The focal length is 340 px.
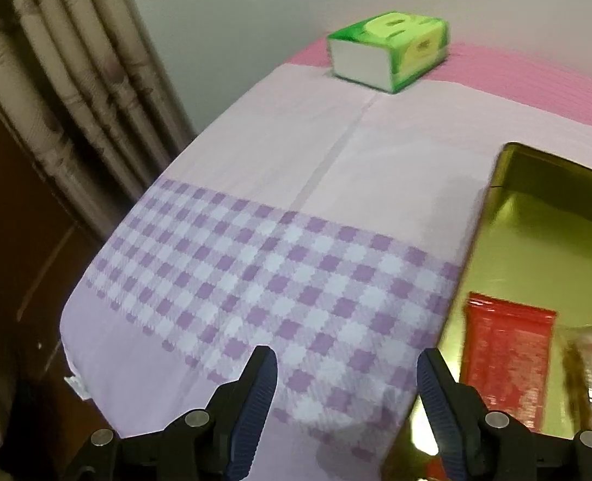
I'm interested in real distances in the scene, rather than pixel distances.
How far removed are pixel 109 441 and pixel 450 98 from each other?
0.399m

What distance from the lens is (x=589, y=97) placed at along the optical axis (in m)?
0.289

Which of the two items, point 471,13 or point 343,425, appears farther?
point 471,13

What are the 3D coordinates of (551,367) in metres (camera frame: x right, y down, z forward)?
(0.152, 0.076, 0.148)

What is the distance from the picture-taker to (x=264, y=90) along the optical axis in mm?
410

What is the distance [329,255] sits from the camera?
0.764 ft

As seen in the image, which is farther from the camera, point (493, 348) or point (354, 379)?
point (354, 379)

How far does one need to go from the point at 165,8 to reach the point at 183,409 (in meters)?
0.830

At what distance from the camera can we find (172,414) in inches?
7.54

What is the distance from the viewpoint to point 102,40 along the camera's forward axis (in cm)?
61.4

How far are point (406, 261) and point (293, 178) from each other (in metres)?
0.126

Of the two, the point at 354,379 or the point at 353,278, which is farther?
the point at 353,278

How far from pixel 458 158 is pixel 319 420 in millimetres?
237

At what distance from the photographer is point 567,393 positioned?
0.444 ft

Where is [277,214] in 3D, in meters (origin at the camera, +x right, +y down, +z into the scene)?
(-0.015, -0.020, 0.268)

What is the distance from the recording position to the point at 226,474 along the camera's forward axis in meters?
0.062

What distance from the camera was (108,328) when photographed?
24.6 cm
